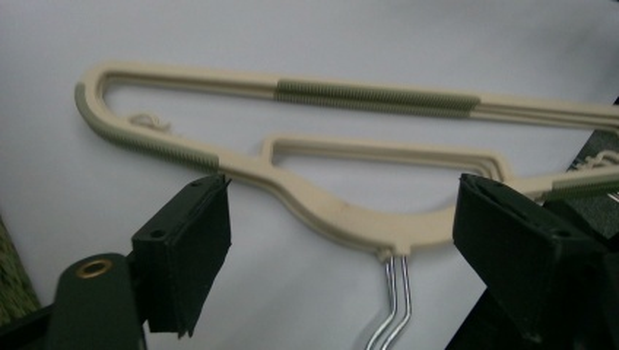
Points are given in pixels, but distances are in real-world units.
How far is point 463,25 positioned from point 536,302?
335 millimetres

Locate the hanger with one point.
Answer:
(373, 94)

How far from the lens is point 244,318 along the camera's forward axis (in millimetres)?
151

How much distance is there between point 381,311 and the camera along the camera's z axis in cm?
15.7

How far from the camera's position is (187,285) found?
0.236 ft

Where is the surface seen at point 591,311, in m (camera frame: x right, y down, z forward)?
(0.056, 0.027, 0.062)

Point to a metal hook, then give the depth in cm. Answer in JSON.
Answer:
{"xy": [394, 306], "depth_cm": 15.9}

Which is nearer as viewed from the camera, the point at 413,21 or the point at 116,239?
the point at 116,239

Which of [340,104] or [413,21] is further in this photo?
[413,21]

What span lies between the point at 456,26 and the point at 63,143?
0.36 m

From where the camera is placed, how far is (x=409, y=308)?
159 mm

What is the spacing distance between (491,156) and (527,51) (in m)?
0.17

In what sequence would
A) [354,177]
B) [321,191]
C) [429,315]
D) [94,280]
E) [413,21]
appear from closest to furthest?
[94,280] → [429,315] → [321,191] → [354,177] → [413,21]

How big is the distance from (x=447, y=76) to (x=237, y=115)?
0.603 feet

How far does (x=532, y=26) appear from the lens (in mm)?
335

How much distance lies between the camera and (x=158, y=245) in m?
0.07

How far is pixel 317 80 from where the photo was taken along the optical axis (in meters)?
0.25

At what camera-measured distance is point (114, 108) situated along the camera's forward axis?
223mm

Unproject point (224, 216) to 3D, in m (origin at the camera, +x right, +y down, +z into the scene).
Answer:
(-0.026, 0.012, 0.095)
